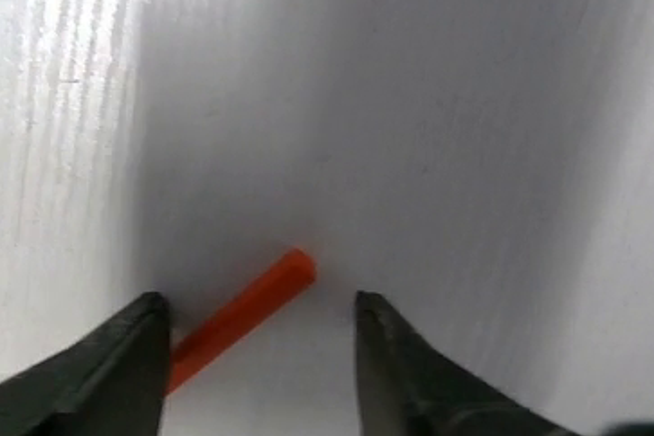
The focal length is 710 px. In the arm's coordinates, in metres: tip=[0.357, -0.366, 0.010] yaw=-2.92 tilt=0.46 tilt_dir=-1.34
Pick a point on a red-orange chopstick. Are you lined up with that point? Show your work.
Red-orange chopstick: at (292, 272)
Going straight down, the gripper lands at: (260, 306)
Error right in the picture ≈ 0.007 m
Error up in the picture ≈ 0.010 m
Picture right, in the arm's axes = (cos(yaw), sin(yaw)) = (cos(-2.92), sin(-2.92)) = (-0.976, -0.220)
Picture up, in the arm's axes = (-sin(yaw), cos(yaw)) = (0.220, -0.976)
Move = error right × picture right + error up × picture up = 0.007 × (-0.976, -0.220) + 0.010 × (0.220, -0.976) = (-0.005, -0.011) m
Target = tip + move = (0.357, -0.366) + (-0.005, -0.011) = (0.352, -0.377) m
Distance to move = √((-0.005)² + (-0.011)²) = 0.012 m
Lined up (within 0.02 m)? 0.012 < 0.02, so yes
